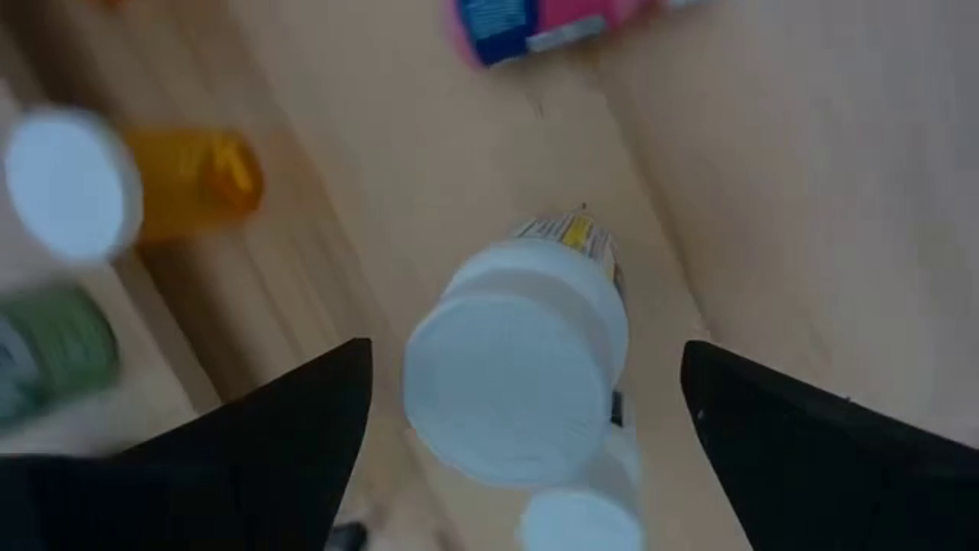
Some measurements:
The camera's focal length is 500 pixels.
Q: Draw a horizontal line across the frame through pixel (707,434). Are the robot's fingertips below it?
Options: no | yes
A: no
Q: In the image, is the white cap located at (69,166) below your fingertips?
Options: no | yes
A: no
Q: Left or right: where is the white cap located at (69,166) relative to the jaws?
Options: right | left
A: left
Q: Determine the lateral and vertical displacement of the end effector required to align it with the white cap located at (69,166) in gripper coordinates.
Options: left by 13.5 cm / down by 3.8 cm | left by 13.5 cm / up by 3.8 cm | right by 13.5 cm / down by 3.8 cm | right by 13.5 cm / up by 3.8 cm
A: left by 13.5 cm / up by 3.8 cm
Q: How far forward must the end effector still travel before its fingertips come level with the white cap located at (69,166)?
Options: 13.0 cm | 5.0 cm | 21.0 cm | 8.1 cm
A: 5.0 cm
